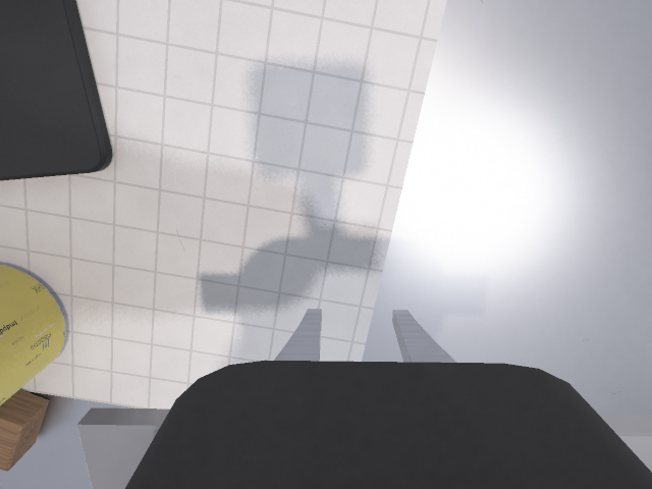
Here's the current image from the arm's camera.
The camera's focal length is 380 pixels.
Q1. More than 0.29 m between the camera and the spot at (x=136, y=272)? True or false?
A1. False

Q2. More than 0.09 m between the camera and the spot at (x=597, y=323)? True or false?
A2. True

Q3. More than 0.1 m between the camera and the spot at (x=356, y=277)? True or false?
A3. True

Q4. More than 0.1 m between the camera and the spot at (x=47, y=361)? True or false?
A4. True

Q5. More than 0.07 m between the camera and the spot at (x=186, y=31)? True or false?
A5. True

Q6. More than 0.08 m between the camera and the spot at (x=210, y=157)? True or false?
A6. True

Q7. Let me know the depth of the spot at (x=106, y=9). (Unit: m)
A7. The depth is 0.165 m.

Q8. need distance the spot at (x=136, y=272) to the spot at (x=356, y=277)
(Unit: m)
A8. Approximately 0.116 m.

